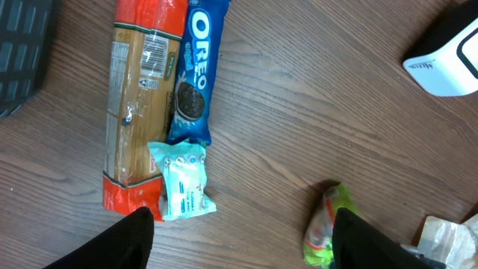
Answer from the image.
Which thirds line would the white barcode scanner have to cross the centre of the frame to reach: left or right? left
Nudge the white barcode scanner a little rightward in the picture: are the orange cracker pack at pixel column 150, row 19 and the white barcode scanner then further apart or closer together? further apart
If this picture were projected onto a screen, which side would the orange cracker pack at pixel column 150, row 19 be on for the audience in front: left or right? left
